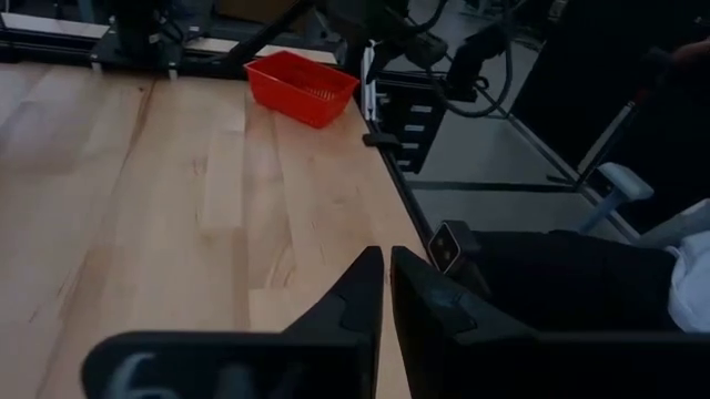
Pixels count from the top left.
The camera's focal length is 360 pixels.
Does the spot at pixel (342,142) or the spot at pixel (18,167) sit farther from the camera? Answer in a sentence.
The more distant is the spot at pixel (342,142).
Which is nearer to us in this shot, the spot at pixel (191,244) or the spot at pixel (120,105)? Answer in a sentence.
The closer one is the spot at pixel (191,244).
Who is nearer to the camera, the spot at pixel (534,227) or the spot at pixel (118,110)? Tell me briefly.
The spot at pixel (118,110), it seems.
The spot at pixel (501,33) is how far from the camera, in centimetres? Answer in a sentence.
It's 68.6 cm away.
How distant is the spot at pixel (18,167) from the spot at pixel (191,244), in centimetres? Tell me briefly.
roughly 21.4 cm
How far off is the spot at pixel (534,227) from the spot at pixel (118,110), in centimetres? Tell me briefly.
Estimated: 201.1 cm.
